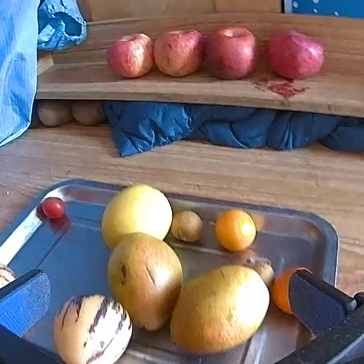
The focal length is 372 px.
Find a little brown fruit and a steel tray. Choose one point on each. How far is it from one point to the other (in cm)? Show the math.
Little brown fruit: pixel (187, 225), depth ≈ 31.1 cm
Steel tray: pixel (314, 234), depth ≈ 29.5 cm
Gap in the image plane ≈ 10.7 cm
Depth gap = 31.1 - 29.5 = 1.6 cm
Straight-line distance = √(gap in the image plane² + depth gap²) = √(10.7² + 1.6²) = 10.8 cm
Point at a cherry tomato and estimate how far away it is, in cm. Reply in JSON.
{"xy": [52, 208], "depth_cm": 36.5}
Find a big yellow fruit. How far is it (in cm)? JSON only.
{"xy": [136, 215], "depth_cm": 29.1}
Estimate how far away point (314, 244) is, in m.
0.291
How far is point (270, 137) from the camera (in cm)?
41.7
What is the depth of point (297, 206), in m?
0.338
